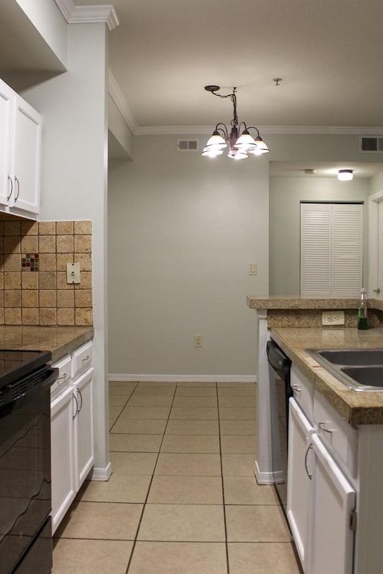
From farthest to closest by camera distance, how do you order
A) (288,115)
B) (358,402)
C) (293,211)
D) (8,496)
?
(293,211), (288,115), (8,496), (358,402)

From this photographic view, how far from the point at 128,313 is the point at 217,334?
3.16 feet

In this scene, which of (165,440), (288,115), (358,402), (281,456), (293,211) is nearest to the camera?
(358,402)

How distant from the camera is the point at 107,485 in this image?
2583 mm

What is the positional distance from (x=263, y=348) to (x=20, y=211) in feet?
4.82

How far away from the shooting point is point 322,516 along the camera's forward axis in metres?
1.41

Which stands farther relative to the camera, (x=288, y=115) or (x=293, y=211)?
(x=293, y=211)

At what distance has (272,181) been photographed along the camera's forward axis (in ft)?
19.1

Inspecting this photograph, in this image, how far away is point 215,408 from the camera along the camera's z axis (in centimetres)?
401

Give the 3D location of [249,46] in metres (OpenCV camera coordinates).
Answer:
(0.38, -1.55, 3.03)

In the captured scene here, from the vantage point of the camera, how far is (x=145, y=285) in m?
4.89

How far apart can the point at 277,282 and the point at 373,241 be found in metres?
1.30

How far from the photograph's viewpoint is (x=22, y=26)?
7.02 ft

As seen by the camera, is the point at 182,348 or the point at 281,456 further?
the point at 182,348

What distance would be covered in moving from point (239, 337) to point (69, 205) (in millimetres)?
2720

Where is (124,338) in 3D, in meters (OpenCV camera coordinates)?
(-0.71, 0.55, 4.93)

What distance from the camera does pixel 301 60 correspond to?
3231 mm

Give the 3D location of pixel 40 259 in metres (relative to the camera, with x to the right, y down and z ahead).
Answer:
(-0.85, -0.15, 2.65)

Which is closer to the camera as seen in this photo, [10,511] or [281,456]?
[10,511]

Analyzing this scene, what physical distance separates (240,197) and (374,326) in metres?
2.57

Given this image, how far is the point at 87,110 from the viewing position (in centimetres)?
262

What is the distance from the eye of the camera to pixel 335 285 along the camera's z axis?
584 centimetres

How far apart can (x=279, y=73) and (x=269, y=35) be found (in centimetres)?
60
